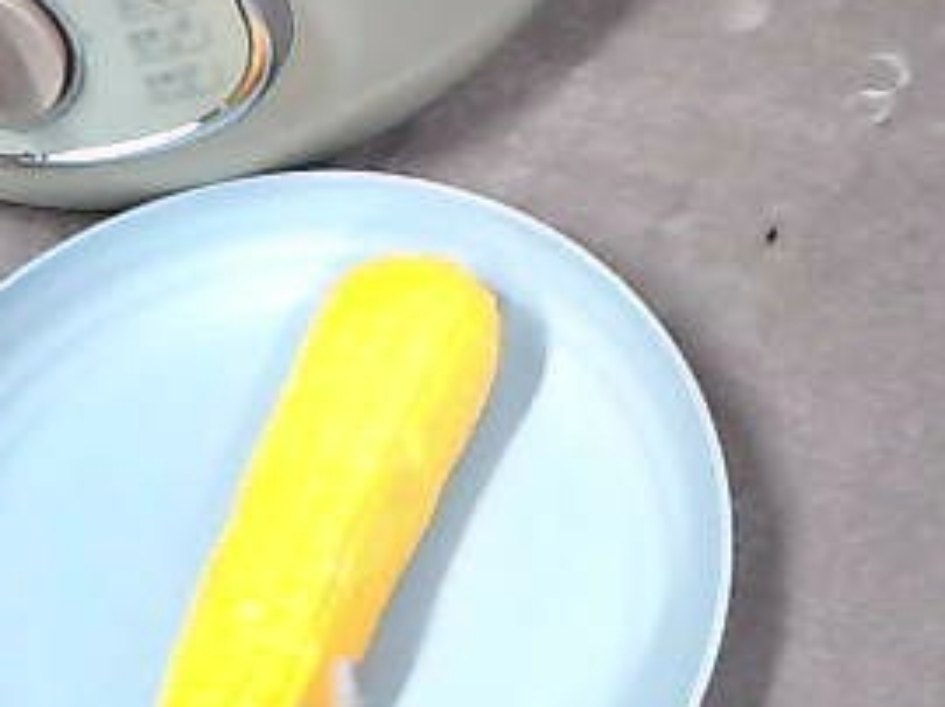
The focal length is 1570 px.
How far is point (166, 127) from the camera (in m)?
0.36
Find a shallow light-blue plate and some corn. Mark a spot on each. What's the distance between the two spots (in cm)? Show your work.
Shallow light-blue plate: at (33, 502), depth ≈ 37.1 cm
Corn: at (365, 432), depth ≈ 32.5 cm
Offset across the image ≈ 7.9 cm
Depth offset = 37.1 − 32.5 = 4.6 cm
Straight-line distance = √(offset across the image² + depth offset²) = √(7.9² + 4.6²) = 9.1 cm
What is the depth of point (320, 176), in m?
0.38
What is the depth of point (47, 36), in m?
0.33
